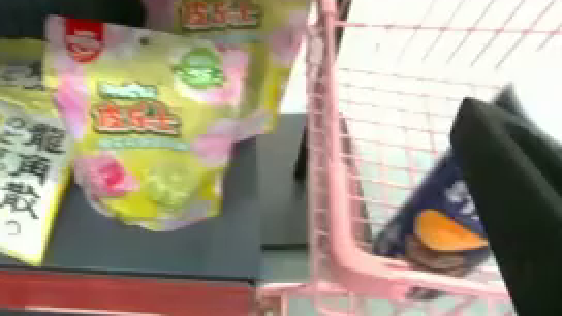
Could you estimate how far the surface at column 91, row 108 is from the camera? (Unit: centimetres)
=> Approximately 56.9cm.
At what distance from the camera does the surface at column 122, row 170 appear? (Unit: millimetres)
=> Depth: 607mm.
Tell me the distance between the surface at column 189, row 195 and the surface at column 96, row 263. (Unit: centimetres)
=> Around 11.2cm.
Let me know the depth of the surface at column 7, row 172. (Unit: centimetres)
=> Looks like 64.1cm.
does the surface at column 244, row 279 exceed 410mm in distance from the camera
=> Yes
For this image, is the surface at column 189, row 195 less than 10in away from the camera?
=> No
